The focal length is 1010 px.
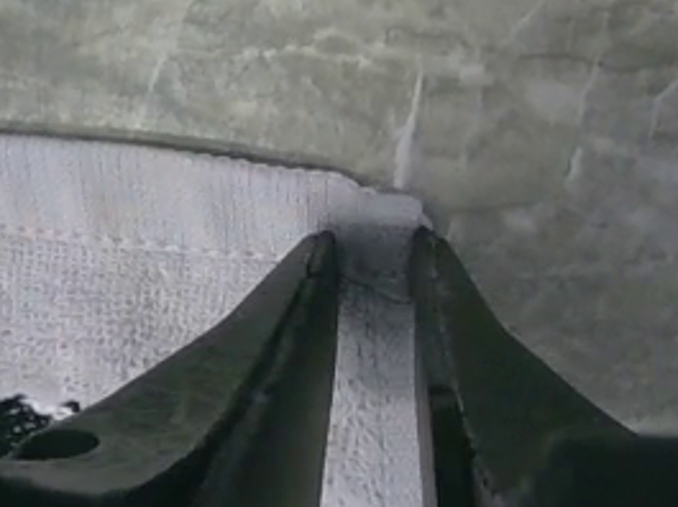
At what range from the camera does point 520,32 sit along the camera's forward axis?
0.14 meters

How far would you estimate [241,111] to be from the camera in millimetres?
146

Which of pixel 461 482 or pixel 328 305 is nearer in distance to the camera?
pixel 461 482

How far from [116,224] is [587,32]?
0.07 meters

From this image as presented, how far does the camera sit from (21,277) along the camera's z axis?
16.1cm

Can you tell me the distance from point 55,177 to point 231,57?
0.03m

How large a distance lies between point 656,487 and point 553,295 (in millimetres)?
121

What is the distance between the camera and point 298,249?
13.9 centimetres

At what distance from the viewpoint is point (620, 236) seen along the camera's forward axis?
0.480ft

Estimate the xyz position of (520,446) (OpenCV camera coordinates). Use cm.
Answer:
(1.3, 1.4, 7.5)

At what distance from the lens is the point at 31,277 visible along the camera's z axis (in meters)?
0.16

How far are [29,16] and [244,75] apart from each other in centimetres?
3.2

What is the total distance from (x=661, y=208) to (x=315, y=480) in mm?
63

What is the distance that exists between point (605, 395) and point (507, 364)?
69 mm

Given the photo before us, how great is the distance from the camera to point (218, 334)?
0.348 ft

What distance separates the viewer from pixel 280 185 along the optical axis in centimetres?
14.9

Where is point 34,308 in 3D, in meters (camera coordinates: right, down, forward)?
(-0.047, 0.008, 0.163)

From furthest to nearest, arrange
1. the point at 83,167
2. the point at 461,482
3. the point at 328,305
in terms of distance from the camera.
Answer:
the point at 83,167
the point at 328,305
the point at 461,482

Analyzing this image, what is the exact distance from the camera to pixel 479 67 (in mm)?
138

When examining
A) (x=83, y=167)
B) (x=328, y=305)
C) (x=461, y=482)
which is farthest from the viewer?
(x=83, y=167)

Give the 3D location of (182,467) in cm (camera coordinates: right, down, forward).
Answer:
(-1.0, 1.4, 7.0)

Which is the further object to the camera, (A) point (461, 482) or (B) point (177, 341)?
(B) point (177, 341)

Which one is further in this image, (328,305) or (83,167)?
(83,167)
